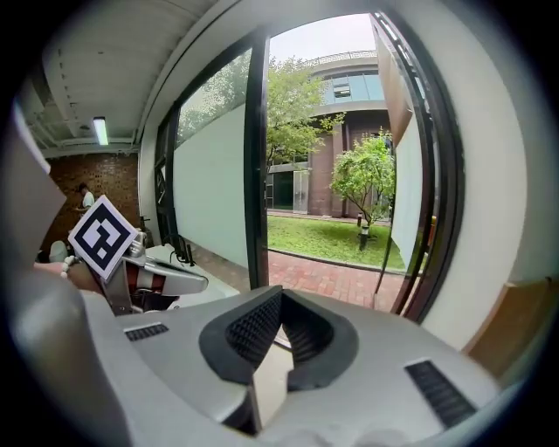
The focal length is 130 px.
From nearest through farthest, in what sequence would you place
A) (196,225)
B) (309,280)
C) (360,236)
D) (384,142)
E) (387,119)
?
(196,225) → (309,280) → (384,142) → (360,236) → (387,119)

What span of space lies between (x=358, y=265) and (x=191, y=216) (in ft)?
8.137

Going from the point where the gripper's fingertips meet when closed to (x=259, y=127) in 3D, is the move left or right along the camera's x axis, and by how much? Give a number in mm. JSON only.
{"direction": "left", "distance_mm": 111}

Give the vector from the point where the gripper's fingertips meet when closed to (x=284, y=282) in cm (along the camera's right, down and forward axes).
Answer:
(4.7, 80.4, 160.4)

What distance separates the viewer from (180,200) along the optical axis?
4.438 ft

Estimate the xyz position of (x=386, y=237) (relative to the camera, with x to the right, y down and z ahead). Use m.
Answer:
(3.067, 0.487, 3.227)

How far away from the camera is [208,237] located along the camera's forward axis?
1.130m

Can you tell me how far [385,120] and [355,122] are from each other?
59.56 inches

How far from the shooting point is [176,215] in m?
1.491

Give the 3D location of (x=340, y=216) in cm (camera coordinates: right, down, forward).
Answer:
(308.4, -18.0, 655.2)

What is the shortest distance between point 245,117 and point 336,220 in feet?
19.046

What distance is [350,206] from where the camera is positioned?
620.2 centimetres

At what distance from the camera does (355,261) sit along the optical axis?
83.03 inches

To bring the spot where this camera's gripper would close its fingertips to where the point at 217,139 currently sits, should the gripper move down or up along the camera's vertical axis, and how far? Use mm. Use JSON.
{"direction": "up", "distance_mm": 683}

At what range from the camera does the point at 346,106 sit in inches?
198.21

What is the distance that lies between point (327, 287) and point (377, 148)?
3356mm

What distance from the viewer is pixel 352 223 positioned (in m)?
5.005

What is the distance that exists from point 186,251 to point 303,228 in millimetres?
3810

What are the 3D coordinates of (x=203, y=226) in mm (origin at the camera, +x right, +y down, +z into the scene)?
(-750, 59, 1151)

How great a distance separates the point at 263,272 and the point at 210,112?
140.2 centimetres

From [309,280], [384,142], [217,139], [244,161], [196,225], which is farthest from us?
[384,142]

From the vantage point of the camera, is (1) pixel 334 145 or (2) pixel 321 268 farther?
(1) pixel 334 145

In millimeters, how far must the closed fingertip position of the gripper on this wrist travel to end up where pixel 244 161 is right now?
726

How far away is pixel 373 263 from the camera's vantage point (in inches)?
77.81

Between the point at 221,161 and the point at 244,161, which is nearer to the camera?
the point at 244,161

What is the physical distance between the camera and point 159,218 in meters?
1.927
